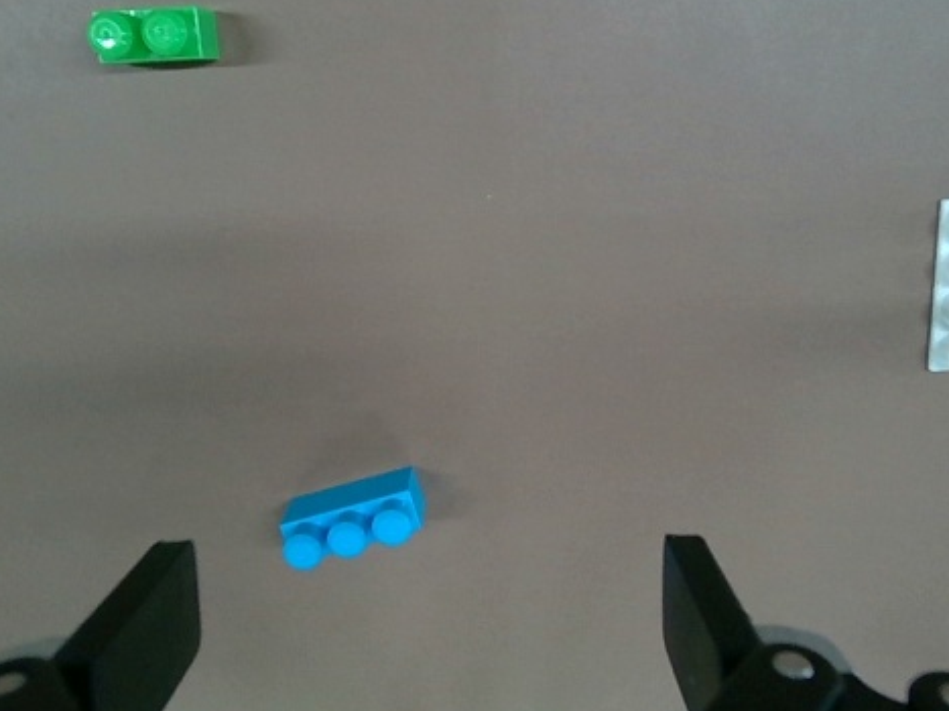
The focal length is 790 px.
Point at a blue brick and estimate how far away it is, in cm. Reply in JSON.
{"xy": [381, 508], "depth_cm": 54.7}
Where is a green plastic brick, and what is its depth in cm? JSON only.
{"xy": [141, 37], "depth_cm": 46.9}
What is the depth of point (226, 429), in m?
0.570
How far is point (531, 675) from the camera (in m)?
0.625
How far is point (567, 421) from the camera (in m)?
0.577
